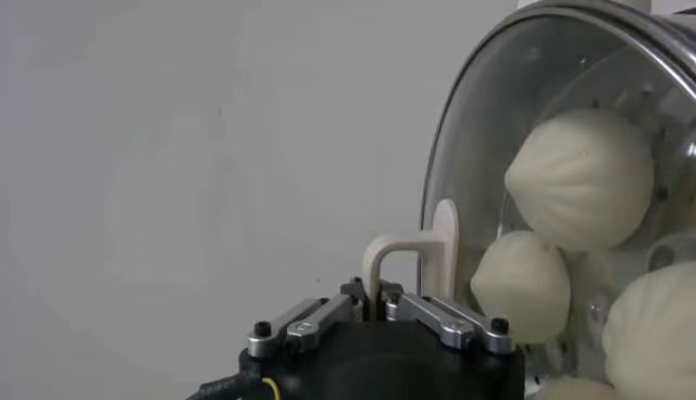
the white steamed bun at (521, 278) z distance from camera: 23 cm.
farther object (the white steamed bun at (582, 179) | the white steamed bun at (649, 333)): The white steamed bun at (582, 179).
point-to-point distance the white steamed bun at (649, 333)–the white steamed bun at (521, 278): 11 cm.
